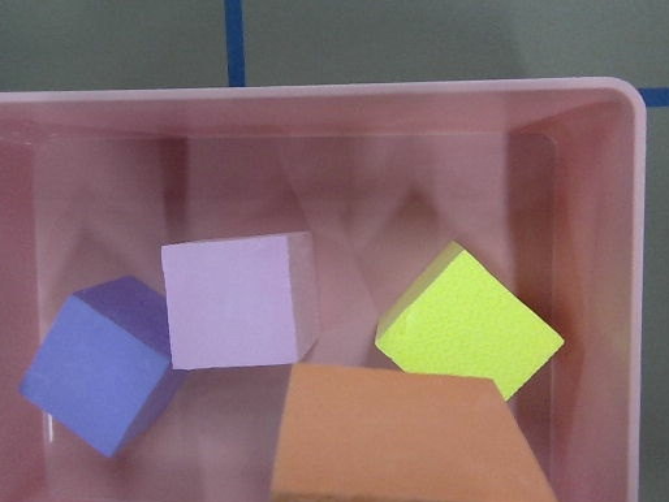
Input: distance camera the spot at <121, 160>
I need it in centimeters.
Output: 35.4 cm or so.
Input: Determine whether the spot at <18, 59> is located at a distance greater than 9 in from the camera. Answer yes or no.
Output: Yes.
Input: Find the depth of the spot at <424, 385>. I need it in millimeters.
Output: Roughly 164 mm from the viewpoint.
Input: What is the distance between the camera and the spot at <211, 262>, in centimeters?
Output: I'd estimate 28.8 cm.
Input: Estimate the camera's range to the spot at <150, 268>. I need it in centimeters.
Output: About 35.9 cm from the camera.
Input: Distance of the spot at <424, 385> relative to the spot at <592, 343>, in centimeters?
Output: Somewhere around 14.3 cm.
